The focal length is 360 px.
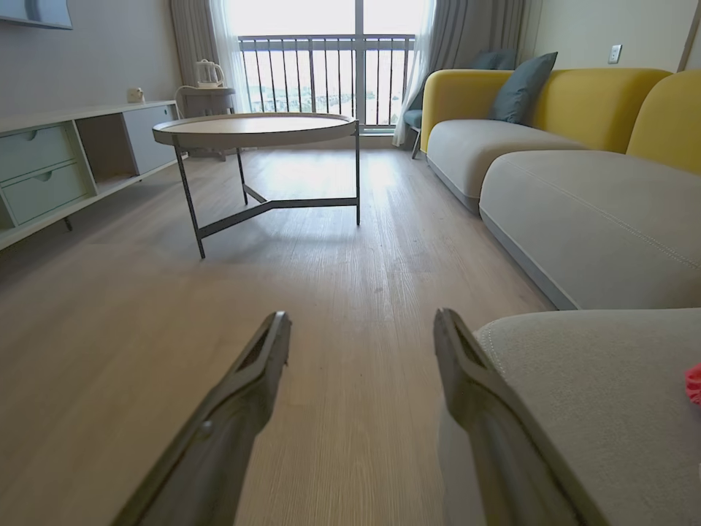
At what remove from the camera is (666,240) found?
62.9cm

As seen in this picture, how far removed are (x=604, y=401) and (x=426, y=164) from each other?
2.58 meters

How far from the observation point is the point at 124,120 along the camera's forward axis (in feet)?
5.92

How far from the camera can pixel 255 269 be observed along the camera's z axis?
1.32 m

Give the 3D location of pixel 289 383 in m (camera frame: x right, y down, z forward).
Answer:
(-0.138, 0.276, 0.827)

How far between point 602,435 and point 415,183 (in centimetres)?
207.6

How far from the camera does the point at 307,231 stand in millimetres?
1621

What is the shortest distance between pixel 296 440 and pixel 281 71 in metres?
3.37

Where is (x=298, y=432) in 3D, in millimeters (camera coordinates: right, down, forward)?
(-102, 334, 715)

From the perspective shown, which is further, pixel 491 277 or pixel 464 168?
pixel 464 168

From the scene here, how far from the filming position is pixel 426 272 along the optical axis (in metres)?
1.26

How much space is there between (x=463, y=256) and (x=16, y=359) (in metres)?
1.40

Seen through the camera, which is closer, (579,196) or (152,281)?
(579,196)

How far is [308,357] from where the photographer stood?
904 millimetres

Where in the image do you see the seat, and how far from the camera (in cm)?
[592,394], 31.2 cm

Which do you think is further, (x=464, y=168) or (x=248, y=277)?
(x=464, y=168)

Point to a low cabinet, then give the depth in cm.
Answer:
[2,182], 121.9 cm

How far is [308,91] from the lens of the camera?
337.8 centimetres

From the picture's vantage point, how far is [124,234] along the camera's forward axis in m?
1.67

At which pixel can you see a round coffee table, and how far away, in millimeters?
(258,131), 1214 millimeters
